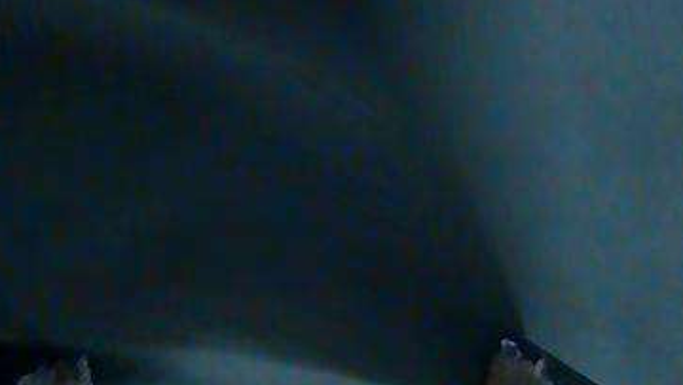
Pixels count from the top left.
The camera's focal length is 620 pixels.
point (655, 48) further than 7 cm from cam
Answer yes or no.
Yes
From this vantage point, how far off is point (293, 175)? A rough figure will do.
10 cm
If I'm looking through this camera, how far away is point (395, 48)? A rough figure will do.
10 cm
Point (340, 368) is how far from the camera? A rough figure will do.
11 cm
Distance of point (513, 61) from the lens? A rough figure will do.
10 cm
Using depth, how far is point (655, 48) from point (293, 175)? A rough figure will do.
7 cm
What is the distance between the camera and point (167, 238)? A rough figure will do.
10 cm
